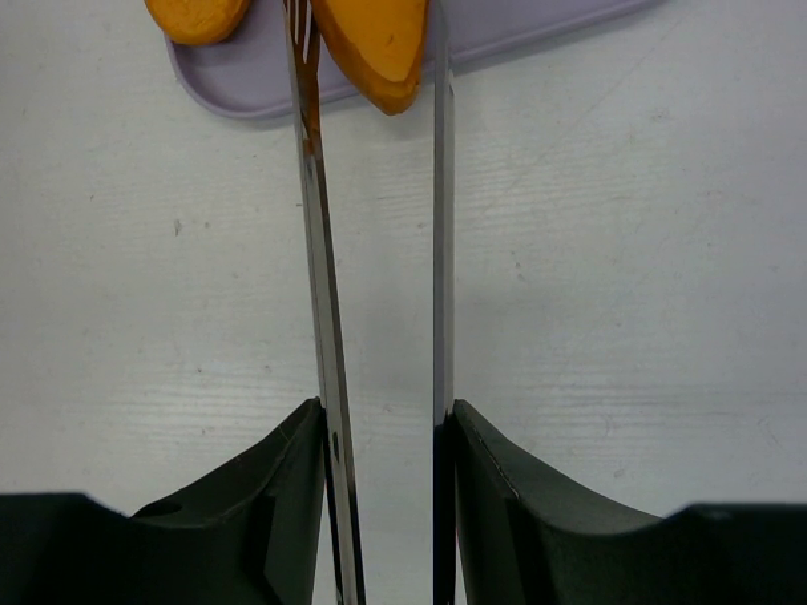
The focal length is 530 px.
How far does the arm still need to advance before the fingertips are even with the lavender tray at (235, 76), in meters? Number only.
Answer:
0.149
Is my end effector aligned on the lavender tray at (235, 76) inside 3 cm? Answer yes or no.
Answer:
no
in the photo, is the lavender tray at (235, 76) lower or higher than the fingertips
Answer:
higher
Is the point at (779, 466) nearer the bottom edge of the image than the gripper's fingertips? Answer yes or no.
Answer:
yes
